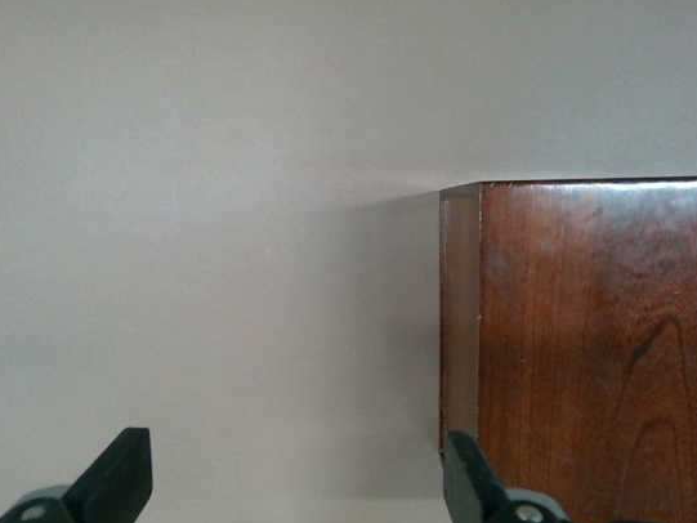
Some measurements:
| pixel x=304, y=61 range from camera | 62 cm |
| pixel x=148, y=455 range from camera | 16 cm |
| pixel x=245, y=491 range from camera | 68 cm |
| pixel x=101, y=466 range from camera | 12 cm |
